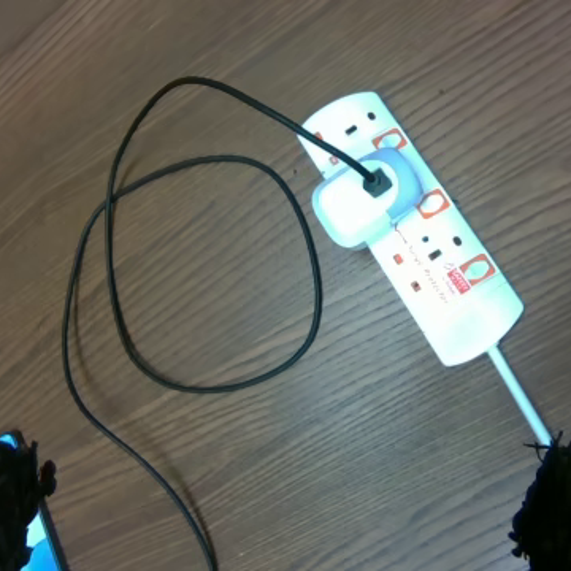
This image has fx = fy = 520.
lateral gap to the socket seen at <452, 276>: right by 10.8 cm
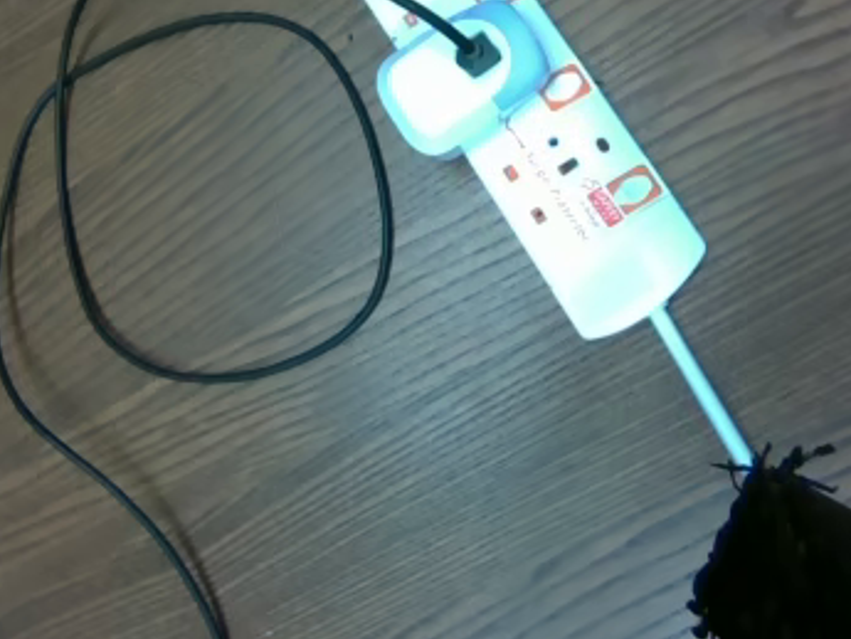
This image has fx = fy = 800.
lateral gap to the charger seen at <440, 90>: right by 3.8 cm
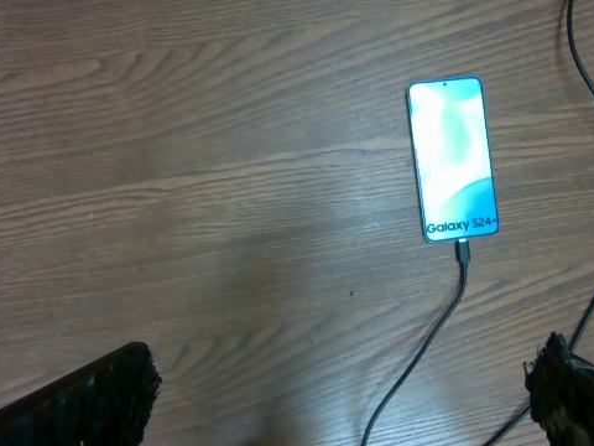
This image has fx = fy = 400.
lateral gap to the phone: right by 10.0 cm
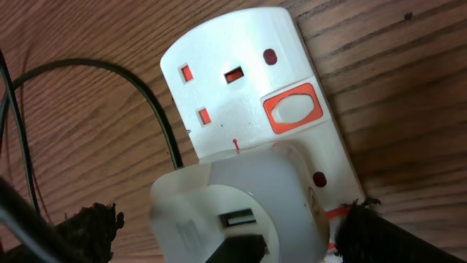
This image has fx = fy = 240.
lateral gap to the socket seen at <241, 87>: right by 0.4 cm
